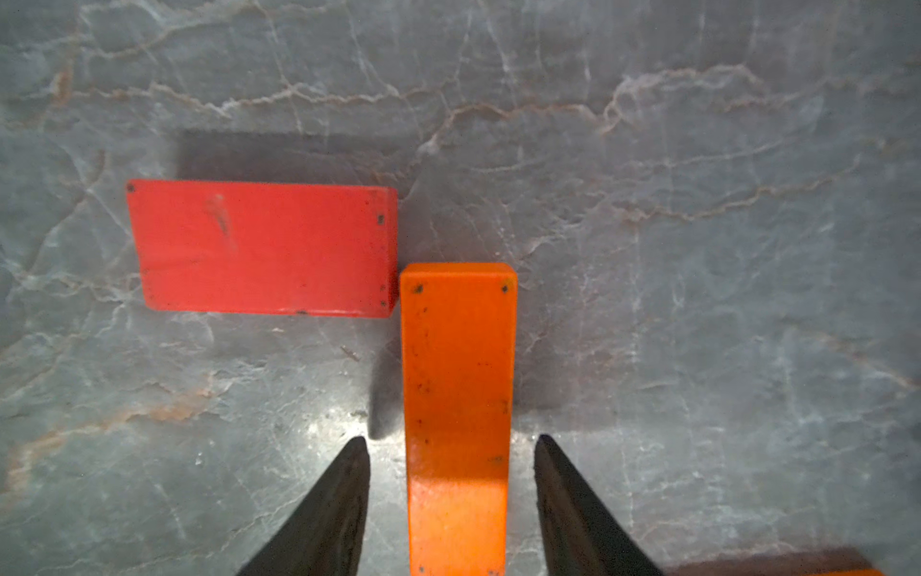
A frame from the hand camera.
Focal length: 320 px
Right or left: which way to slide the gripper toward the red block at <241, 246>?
Left, as far as I can tell.

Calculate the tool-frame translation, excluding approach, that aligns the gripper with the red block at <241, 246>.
It's 5.2 cm left and 5.9 cm up in the gripper's frame.

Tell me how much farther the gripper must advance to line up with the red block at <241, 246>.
1.0 cm.

